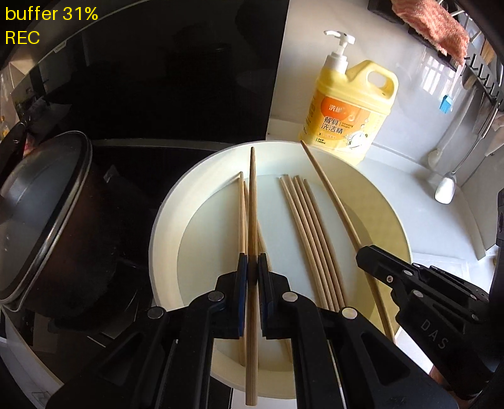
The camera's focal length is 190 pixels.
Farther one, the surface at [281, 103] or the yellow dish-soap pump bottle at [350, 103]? The surface at [281, 103] is more distant.
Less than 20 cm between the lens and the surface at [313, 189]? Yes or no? No.
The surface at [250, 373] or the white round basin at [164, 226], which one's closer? The surface at [250, 373] sits closer.
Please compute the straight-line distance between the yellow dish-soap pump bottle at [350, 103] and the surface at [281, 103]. They're about 14.9 cm apart.
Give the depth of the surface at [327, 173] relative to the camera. It's about 26.5 cm away.
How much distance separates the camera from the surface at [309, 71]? Somewhere near 27.5 cm.
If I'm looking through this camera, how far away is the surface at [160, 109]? Depth: 28.5 cm.
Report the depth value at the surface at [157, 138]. The surface at [157, 138] sits about 33.8 cm away.
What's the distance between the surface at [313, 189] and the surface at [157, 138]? Looks like 31.5 cm.
